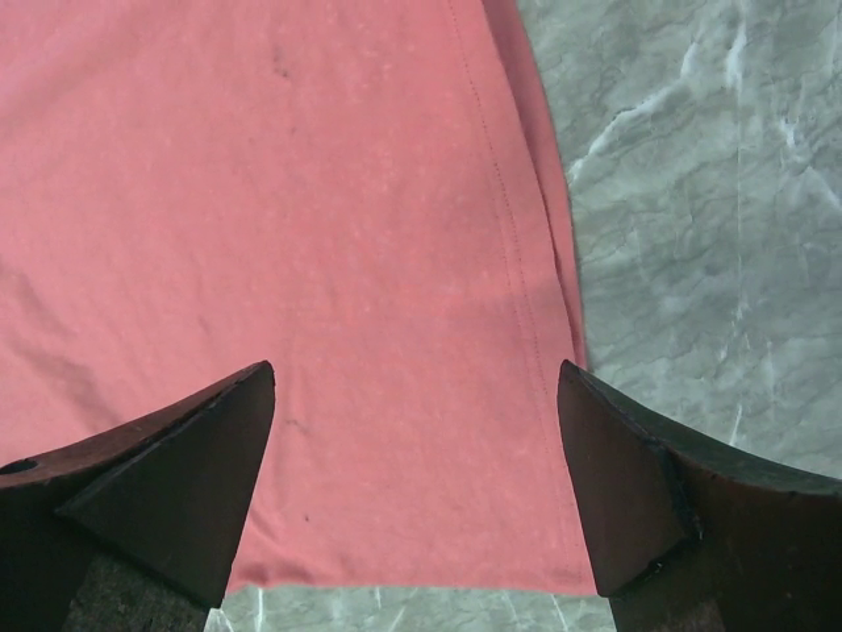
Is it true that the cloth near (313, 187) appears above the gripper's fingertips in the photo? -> Yes
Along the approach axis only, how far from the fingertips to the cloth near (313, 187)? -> 12.1 centimeters
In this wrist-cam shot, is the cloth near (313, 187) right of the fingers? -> No
